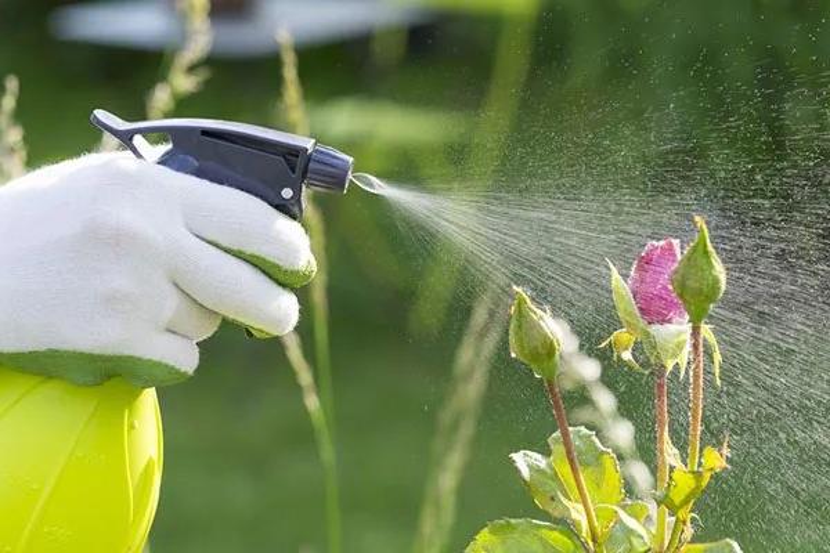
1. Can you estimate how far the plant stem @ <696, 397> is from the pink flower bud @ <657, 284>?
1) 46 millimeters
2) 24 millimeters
1
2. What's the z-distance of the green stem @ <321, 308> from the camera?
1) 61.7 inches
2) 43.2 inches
1
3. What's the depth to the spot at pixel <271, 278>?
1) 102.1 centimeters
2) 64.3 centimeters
1
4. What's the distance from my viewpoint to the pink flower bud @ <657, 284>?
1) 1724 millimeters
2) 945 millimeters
2
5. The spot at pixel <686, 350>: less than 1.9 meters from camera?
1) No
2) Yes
2
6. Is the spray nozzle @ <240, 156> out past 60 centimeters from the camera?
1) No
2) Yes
2
